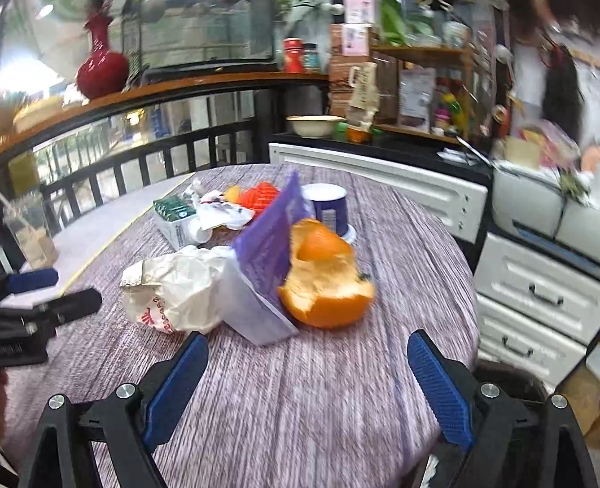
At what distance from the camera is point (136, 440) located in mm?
47

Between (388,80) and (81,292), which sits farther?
(388,80)

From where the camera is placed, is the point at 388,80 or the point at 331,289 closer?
the point at 331,289

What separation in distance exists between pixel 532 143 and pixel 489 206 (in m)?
0.20

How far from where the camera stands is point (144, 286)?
0.576ft

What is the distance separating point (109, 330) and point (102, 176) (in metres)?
1.26

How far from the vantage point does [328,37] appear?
103.5 centimetres

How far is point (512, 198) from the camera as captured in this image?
1.538ft

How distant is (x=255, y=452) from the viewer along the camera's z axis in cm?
13.4

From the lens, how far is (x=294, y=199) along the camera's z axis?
26.0cm

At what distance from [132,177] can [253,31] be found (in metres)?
0.96

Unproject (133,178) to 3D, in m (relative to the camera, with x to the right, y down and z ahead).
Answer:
(-0.876, -0.353, 1.234)

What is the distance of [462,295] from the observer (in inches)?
9.62

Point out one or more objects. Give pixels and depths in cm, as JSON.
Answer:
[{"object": "dark bin", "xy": [514, 384], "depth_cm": 30.5}, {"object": "orange peel", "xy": [324, 280], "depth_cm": 22.3}]

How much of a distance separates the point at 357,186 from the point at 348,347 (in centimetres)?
39.0

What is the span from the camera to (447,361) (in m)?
0.08

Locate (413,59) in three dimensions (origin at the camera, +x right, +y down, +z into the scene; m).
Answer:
(0.365, -0.622, 0.709)

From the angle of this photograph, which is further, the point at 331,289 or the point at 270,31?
the point at 270,31
